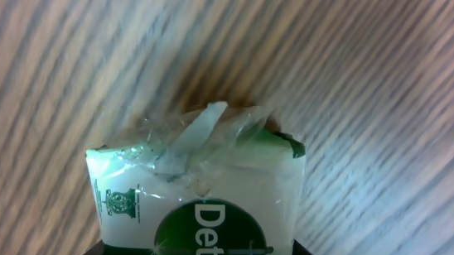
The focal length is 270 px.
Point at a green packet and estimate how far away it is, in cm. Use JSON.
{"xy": [196, 189], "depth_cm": 6.3}
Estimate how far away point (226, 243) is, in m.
0.07
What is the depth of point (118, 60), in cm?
8.5
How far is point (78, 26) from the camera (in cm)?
8.3
